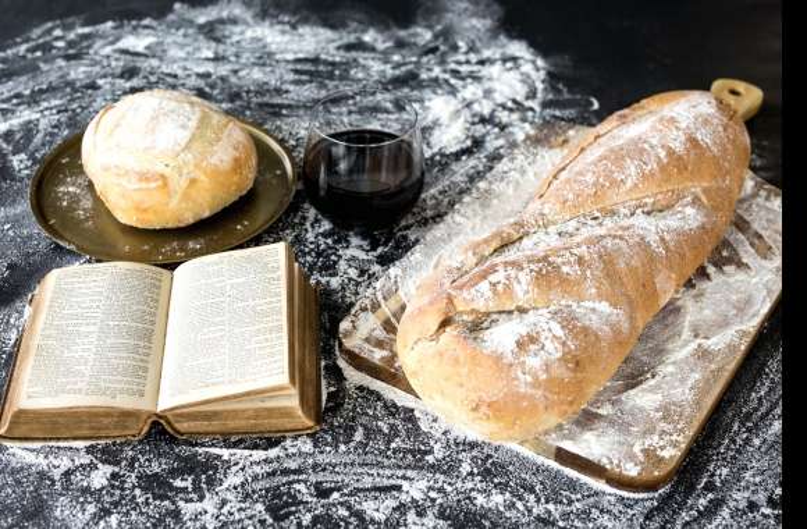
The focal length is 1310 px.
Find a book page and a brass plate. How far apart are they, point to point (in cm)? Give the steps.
Book page: at (227, 326), depth: about 99.8 cm
Brass plate: at (132, 244), depth: about 110.9 cm
Gap across the image: about 11.5 cm
Depth gap = 110.9 - 99.8 = 11.1 cm
Total distance = sqrt(gap across the image^2 + depth gap^2) = sqrt(11.5^2 + 11.1^2) = 16.0 cm
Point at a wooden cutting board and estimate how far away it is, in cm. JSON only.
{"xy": [661, 354], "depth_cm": 105.0}
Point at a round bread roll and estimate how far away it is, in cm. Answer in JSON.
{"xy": [167, 159], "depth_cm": 109.1}
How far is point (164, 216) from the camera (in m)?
1.106
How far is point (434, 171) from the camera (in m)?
1.250
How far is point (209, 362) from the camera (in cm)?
97.5
